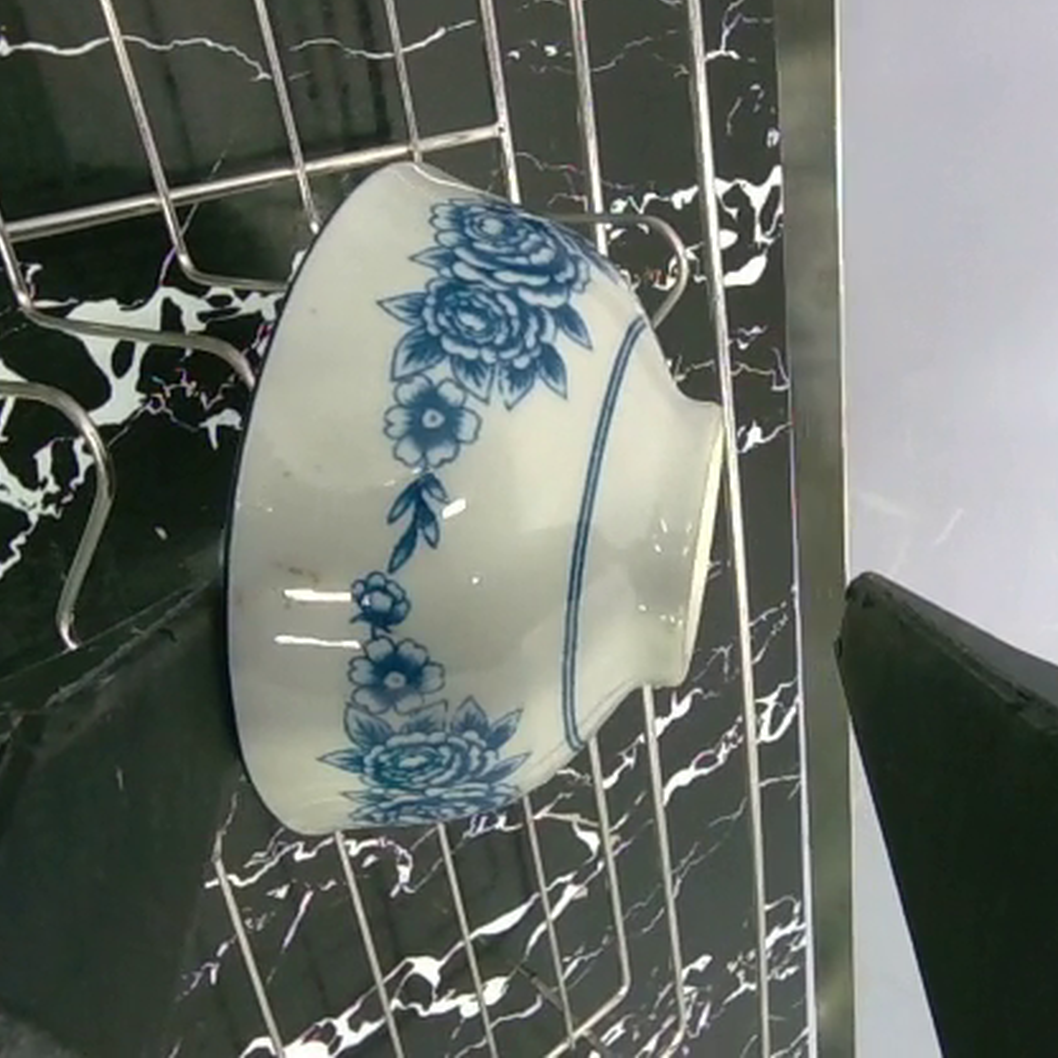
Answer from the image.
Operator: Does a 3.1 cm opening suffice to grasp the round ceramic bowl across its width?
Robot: no
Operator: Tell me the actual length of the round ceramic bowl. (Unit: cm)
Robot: 8.6 cm
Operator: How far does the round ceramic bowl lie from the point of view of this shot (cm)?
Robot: 11.8 cm
